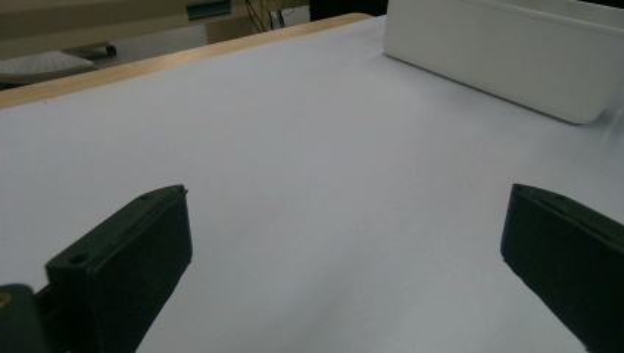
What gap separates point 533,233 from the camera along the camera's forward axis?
0.081 meters

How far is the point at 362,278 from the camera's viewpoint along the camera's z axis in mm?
185

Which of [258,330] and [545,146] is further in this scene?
[545,146]

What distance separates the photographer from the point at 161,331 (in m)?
0.156

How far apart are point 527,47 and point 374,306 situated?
0.315 meters

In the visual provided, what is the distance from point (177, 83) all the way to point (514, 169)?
0.352 m

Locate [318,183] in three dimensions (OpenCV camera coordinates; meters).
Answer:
(0.005, 0.005, 0.246)

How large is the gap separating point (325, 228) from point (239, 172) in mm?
85

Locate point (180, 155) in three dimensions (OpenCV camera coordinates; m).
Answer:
(-0.109, -0.018, 0.263)

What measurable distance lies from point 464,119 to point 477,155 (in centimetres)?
6.2

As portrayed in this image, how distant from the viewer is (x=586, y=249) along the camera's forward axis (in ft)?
0.224

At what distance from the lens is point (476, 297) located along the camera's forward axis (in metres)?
0.179

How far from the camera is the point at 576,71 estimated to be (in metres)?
0.306

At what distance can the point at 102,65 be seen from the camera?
5.575 ft

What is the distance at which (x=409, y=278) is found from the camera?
0.187 metres

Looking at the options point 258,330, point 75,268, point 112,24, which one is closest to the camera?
point 75,268

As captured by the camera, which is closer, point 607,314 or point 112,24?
point 607,314
